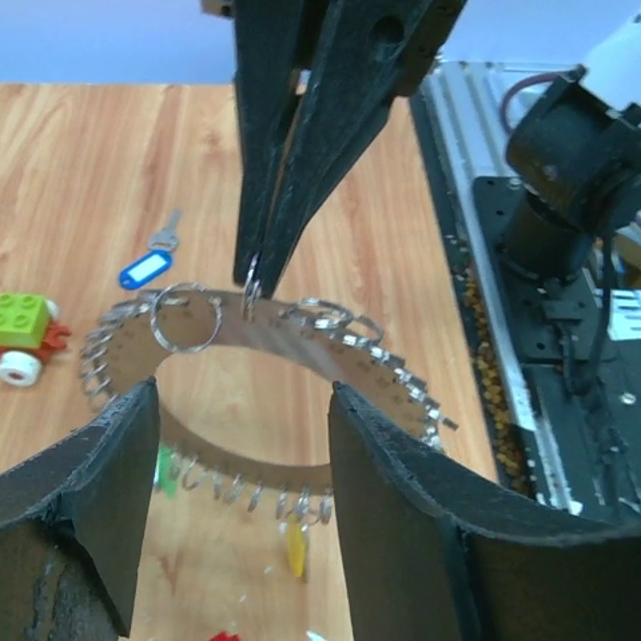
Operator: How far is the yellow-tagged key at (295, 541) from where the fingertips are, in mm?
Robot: 225 mm.
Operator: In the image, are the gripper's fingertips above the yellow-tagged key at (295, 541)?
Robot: Yes.
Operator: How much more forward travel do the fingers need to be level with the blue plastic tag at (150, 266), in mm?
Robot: 253 mm or so.
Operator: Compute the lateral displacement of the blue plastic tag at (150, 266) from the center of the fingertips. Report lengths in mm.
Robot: Looks like 80 mm left.
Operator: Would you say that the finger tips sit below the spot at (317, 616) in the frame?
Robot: No.
